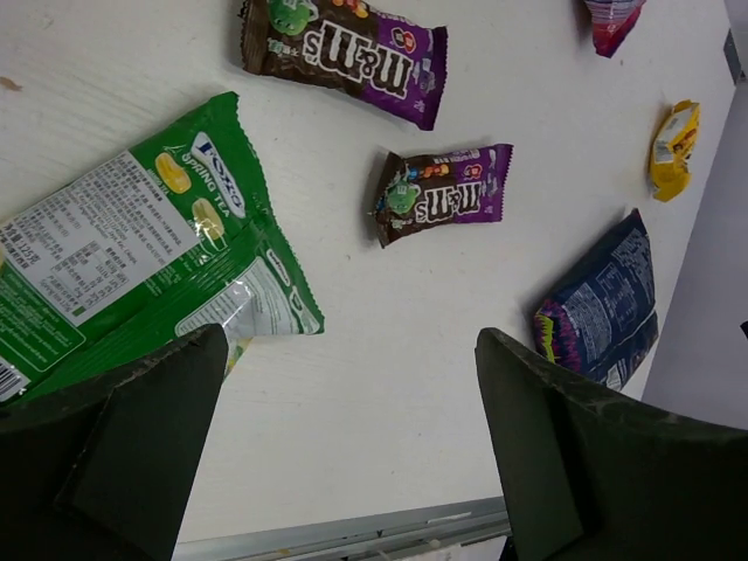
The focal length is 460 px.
Am I closer to the chip bag located at column 159, row 246 or to the purple candy packet located at column 344, row 46?
chip bag

